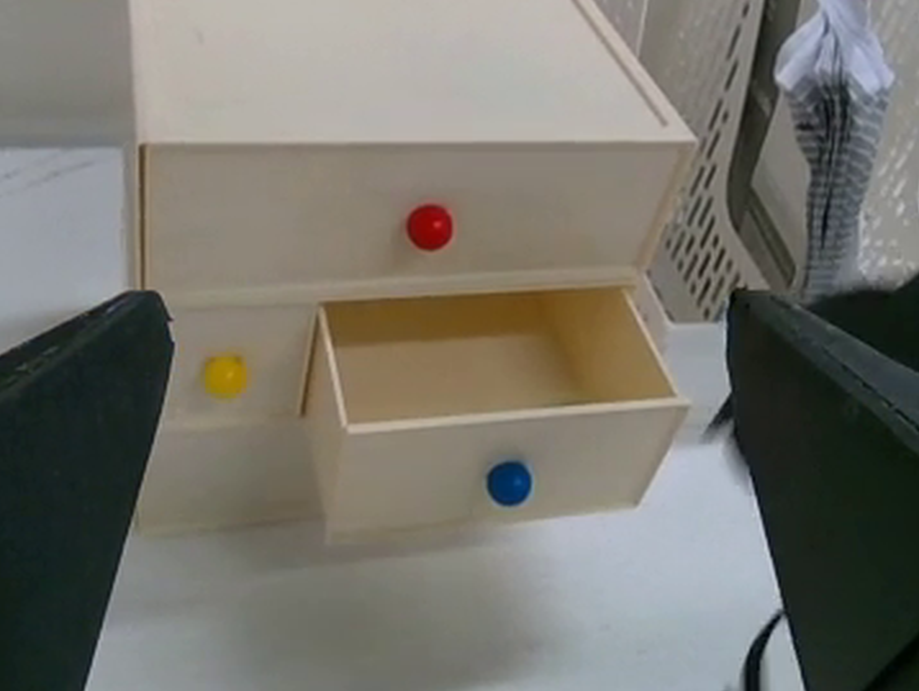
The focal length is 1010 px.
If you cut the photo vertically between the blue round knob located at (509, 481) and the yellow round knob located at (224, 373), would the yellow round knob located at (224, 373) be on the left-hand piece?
Yes.
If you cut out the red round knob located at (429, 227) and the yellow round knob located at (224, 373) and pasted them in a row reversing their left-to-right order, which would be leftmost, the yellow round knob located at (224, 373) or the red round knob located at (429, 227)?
The red round knob.
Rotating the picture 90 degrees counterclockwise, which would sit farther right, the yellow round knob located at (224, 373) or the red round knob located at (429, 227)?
The yellow round knob.
